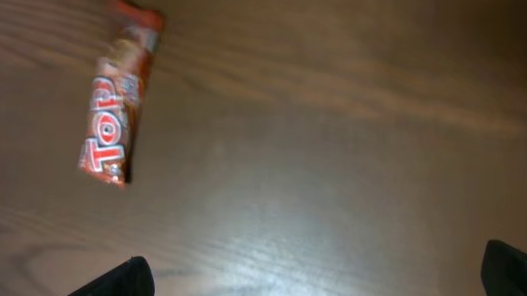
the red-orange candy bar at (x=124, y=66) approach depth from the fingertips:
24.9 cm
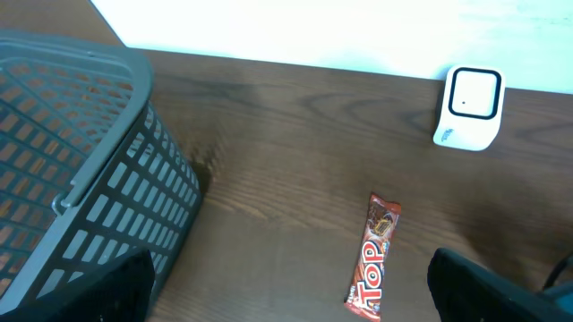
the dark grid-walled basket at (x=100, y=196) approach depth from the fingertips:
16.3 cm
